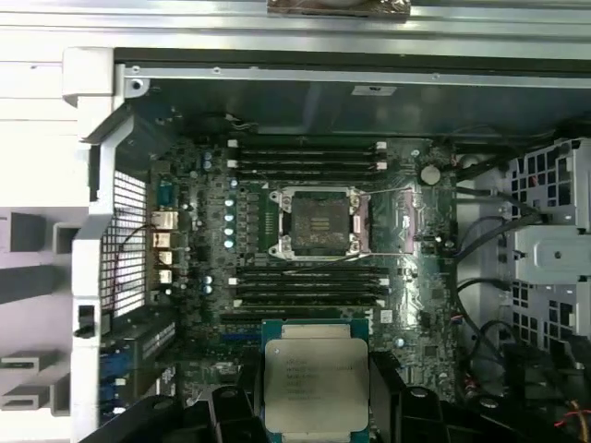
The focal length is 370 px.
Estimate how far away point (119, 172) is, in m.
0.279
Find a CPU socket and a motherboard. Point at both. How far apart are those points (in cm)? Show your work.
CPU socket: at (323, 219), depth ~ 37.5 cm
Motherboard: at (278, 228), depth ~ 37.4 cm
Gap in the image plane ~ 4.7 cm
Depth gap = 37.5 - 37.4 = 0.1 cm
Total distance = sqrt(gap in the image plane**2 + depth gap**2) = sqrt(4.7**2 + 0.1**2) = 4.7 cm
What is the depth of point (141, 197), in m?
0.328
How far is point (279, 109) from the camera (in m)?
0.302
